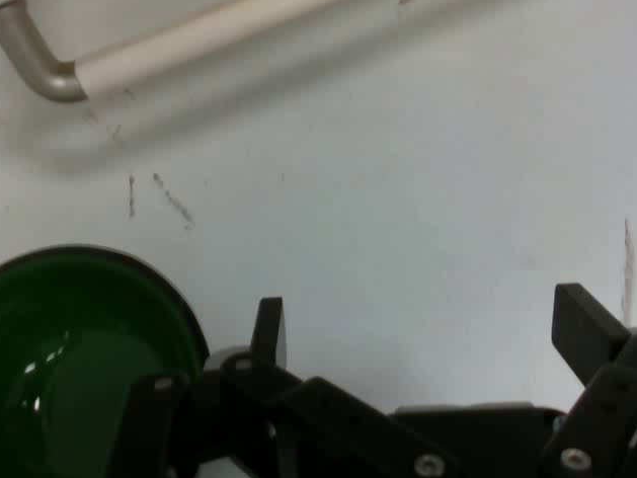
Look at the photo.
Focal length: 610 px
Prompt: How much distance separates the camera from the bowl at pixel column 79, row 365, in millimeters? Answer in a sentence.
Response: The camera is separated from the bowl at pixel column 79, row 365 by 323 mm.

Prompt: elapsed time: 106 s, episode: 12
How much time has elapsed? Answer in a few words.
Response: 106 seconds

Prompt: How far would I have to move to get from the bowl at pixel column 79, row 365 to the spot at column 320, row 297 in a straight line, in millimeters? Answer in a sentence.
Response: The vector from the bowl at pixel column 79, row 365 to the spot at column 320, row 297 has a length of 131 mm.

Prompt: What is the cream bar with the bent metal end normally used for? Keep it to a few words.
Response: gripping, as a handle

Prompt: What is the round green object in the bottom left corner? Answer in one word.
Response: Bowl

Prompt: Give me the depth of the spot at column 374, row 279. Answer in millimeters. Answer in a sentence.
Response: The distance between the lens and the spot at column 374, row 279 is 334 mm.

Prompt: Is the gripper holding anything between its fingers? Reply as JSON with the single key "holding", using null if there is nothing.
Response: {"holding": null}

